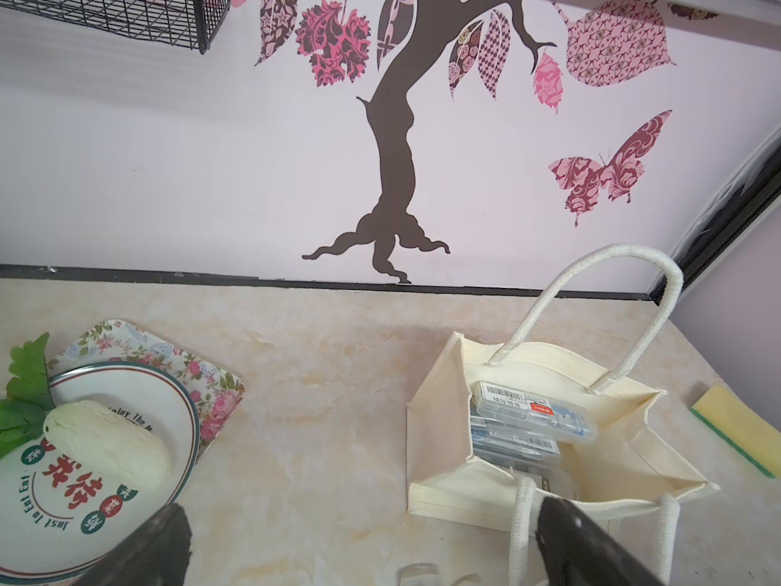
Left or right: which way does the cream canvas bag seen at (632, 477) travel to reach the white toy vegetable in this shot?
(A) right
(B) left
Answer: B
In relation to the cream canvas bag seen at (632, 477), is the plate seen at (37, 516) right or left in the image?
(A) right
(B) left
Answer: B
